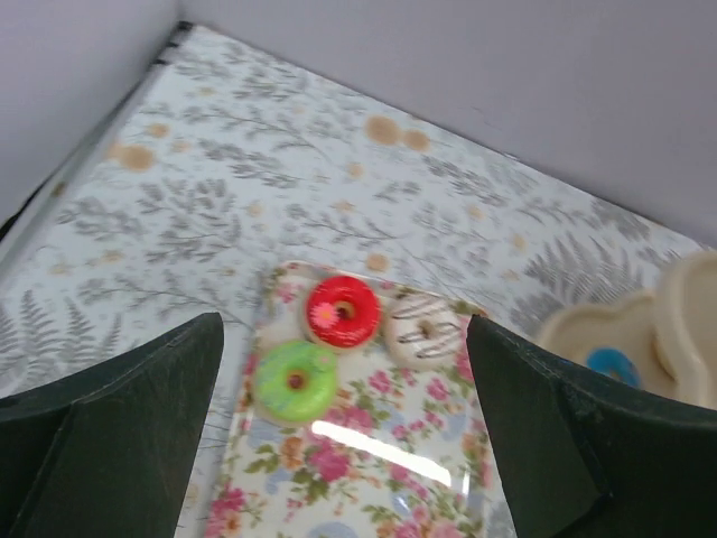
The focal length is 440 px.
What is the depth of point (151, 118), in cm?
43.4
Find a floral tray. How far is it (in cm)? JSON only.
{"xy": [397, 462], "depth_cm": 36.3}
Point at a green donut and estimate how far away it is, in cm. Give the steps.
Pixel: (295, 378)
Opposite edges: (253, 381), (337, 381)
Size in the image = 337 - 253 = 84 px
Real size ≈ 6.5 cm
Depth = focal length · real size / size in the image = 440 · 6.5 / 84 = 34.0 cm
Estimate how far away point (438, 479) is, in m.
0.366
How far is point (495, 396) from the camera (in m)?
0.122
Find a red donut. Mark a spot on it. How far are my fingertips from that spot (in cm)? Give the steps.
Where the fingertips would meet: pixel (345, 326), depth ≈ 14.9 cm
Red donut: pixel (342, 313), depth ≈ 37.4 cm
Ahead = object depth - fingertip depth = 37.4 - 14.9 = 22.5 cm
Right of the fingertips ≈ -0.5 cm
Down from the fingertips ≈ 1.6 cm
Distance = √(ahead² + right² + down²) = √(22.5² + (-0.5)² + 1.6²) = 22.6 cm
